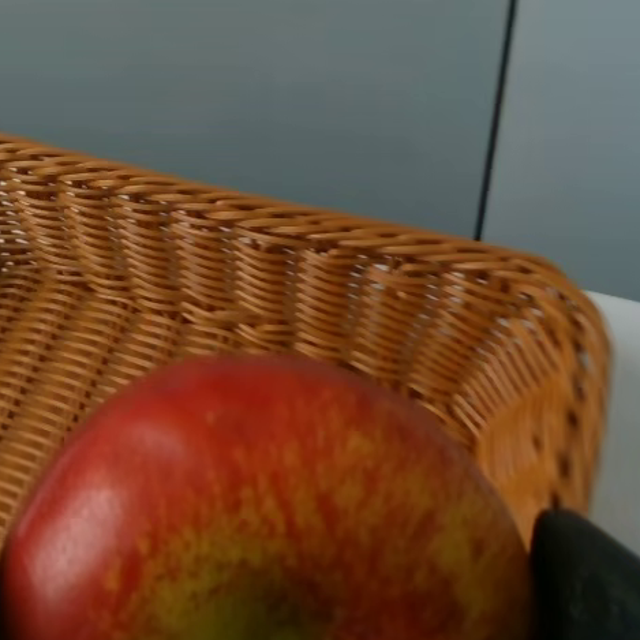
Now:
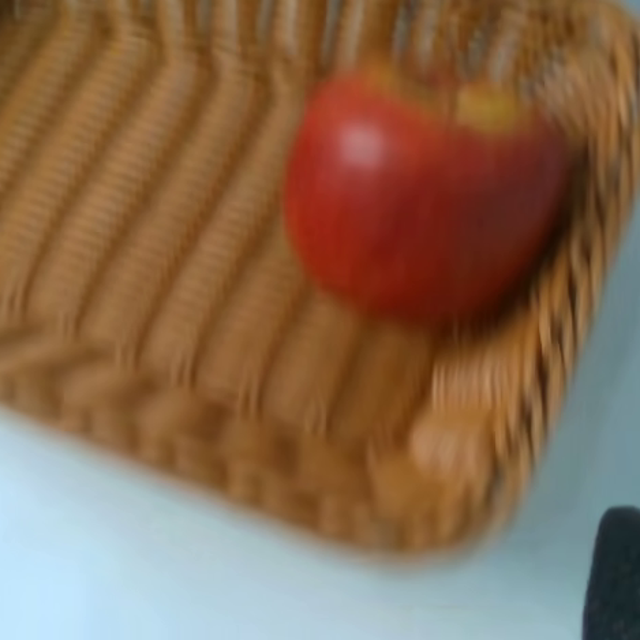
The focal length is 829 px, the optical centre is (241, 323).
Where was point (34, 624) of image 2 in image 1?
out of view
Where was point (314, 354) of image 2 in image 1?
hidden
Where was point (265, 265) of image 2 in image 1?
hidden
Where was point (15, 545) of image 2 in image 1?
out of view
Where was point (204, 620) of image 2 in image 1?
out of view
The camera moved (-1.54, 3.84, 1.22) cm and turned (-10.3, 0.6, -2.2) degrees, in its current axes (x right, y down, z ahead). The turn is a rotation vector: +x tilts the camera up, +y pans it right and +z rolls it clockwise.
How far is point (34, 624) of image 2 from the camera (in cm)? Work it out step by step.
Same point in image 1: out of view, so can't triangulate
Estimated depth ≈ 29.0 cm
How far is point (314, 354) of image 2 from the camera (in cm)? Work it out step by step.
Same point in image 1: hidden, so can't triangulate
Estimated depth ≈ 30.0 cm
